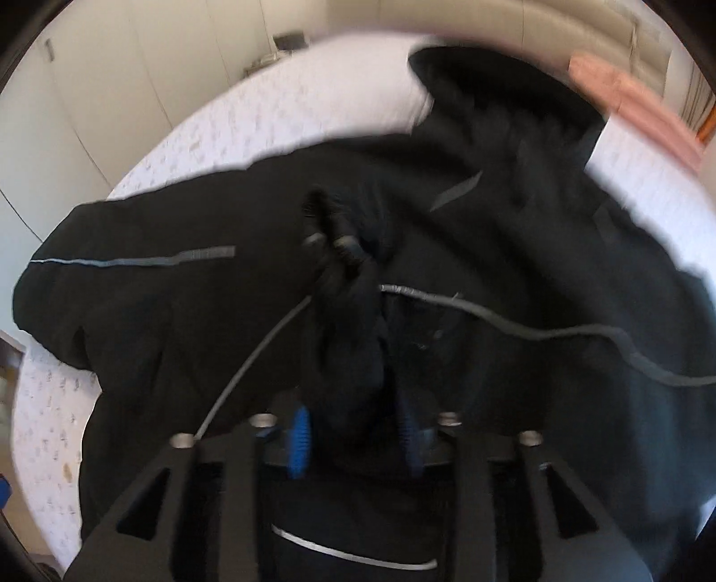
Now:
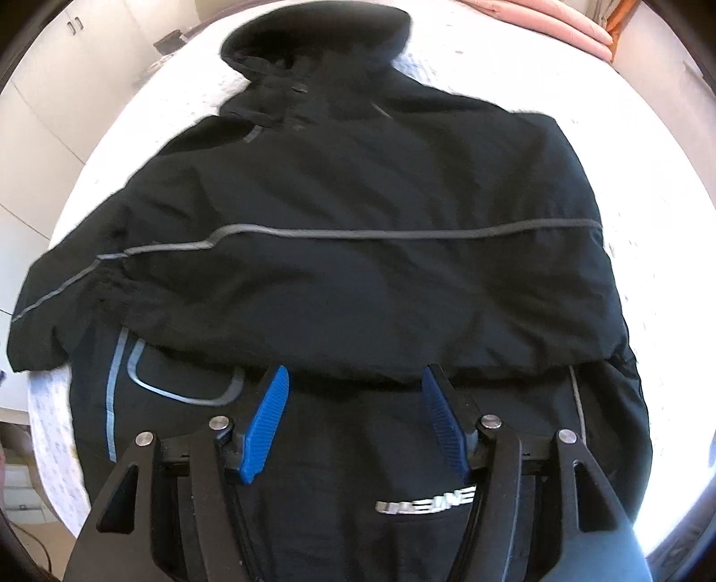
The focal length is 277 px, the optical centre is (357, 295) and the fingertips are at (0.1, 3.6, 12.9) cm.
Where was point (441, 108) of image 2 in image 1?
[651, 242]
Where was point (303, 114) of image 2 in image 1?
[538, 189]
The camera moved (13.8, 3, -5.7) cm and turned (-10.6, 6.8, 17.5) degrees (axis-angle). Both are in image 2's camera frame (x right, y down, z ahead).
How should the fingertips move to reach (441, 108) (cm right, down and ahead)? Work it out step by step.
Same point in image 1: (651, 242)
Lens distortion: too large to triangulate
Depth by eye: about 21.2 cm
Right of the camera: about 8.0 cm
Down from the camera: about -17.9 cm
Offset = (right, down, depth) - fingertips = (8.0, -17.9, 21.2) - (0.1, 3.6, 12.9) = (7.9, -21.5, 8.3) cm
Between the fingers? no
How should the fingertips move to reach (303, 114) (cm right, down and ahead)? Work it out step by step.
Same point in image 1: (538, 189)
Lens distortion: too large to triangulate
Depth by eye: about 22.6 cm
Right of the camera: about -5.4 cm
Down from the camera: about -17.8 cm
Offset = (right, down, depth) - fingertips = (-5.4, -17.8, 22.6) - (0.1, 3.6, 12.9) = (-5.5, -21.4, 9.7) cm
Between the fingers? no
